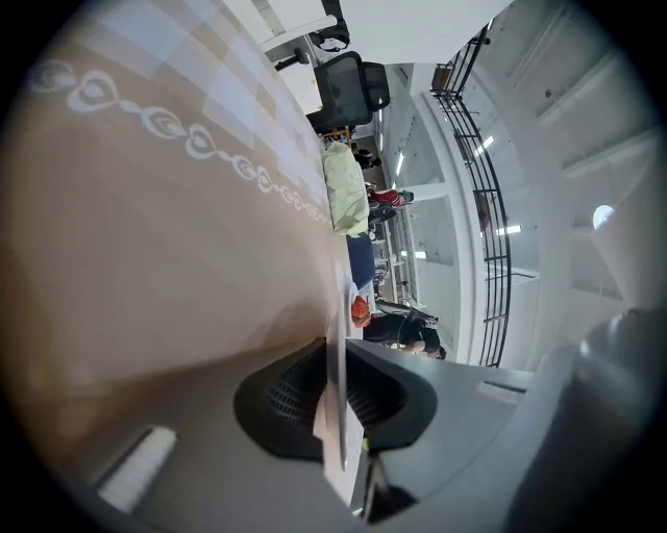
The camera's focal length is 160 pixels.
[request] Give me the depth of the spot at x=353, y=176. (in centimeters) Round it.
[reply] 25 centimeters
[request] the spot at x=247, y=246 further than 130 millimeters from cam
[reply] No
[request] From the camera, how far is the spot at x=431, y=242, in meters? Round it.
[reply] 3.36 meters
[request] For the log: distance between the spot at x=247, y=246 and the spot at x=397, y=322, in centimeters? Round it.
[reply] 183 centimeters
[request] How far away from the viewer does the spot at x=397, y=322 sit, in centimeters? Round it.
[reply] 161 centimeters
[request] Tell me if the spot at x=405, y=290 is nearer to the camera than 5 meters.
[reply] Yes
